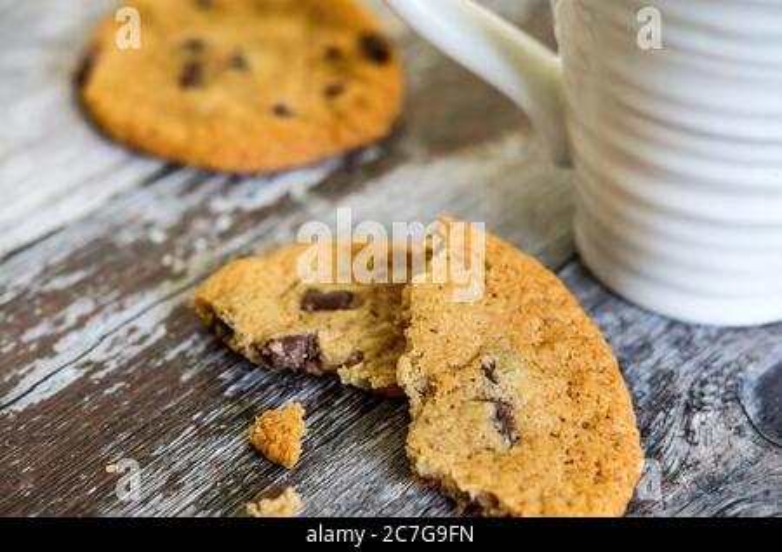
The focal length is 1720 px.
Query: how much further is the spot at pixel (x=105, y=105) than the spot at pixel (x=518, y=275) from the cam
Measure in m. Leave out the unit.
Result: 0.070
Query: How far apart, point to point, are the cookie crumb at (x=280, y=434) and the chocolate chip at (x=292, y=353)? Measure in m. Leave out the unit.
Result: 0.021
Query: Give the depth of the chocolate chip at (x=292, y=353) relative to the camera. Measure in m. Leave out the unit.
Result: 0.364
